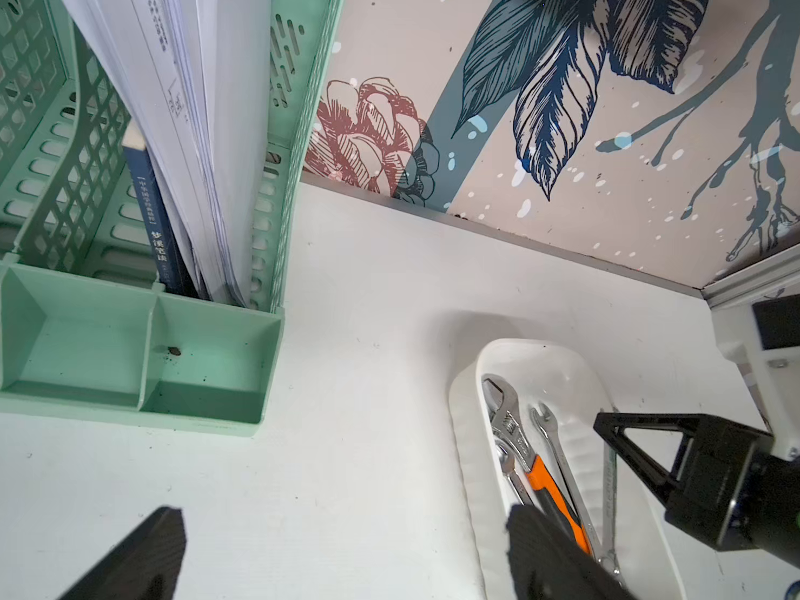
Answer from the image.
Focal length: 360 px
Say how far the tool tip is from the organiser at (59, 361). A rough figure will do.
26 cm
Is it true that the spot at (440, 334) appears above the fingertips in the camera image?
yes
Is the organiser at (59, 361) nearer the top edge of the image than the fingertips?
yes
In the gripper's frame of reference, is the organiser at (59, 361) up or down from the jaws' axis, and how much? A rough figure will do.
down: 6 cm
